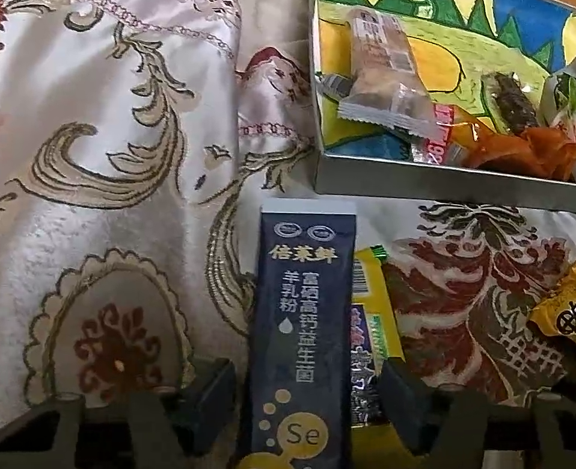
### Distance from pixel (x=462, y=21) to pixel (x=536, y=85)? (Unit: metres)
0.092 m

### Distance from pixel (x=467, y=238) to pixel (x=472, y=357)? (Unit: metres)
0.074 m

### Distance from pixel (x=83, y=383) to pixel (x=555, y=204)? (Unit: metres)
0.274 m

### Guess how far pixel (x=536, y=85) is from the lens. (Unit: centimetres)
32.6 cm

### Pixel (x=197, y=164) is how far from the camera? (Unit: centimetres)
20.1 cm

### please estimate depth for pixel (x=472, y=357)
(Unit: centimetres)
17.8 cm

